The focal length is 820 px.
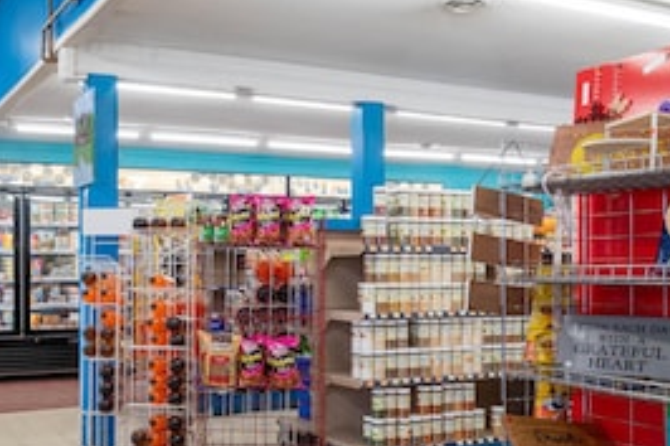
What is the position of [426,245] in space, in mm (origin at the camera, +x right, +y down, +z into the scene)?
(591, 169, 5545)

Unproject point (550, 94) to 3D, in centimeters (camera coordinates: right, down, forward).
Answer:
(196, -115, 811)

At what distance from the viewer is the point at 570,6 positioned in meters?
5.43

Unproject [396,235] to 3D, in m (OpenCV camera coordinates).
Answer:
(0.39, 0.10, 5.45)

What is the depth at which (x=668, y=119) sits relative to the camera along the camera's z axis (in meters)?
2.77

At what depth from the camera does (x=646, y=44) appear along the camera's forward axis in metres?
6.43

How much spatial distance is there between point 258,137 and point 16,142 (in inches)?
123

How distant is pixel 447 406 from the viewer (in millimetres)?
5578

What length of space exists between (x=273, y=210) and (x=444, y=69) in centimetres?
234

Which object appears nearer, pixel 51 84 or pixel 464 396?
pixel 464 396

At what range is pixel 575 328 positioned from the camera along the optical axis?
2.95 metres

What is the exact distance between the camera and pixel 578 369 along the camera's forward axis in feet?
9.49

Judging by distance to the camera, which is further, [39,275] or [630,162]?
[39,275]

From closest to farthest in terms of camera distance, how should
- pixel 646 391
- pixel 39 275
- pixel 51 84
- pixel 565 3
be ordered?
pixel 646 391 → pixel 565 3 → pixel 51 84 → pixel 39 275

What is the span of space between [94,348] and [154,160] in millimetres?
6466

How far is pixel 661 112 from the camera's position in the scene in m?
2.81

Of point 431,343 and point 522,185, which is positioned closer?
point 522,185

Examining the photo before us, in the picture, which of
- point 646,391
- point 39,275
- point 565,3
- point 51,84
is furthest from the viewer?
point 39,275

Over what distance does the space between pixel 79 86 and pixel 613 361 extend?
483 cm

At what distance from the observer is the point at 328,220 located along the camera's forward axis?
551cm

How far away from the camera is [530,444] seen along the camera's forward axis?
2.90 meters

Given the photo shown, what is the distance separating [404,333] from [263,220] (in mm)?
1189

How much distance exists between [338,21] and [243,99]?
6.16ft
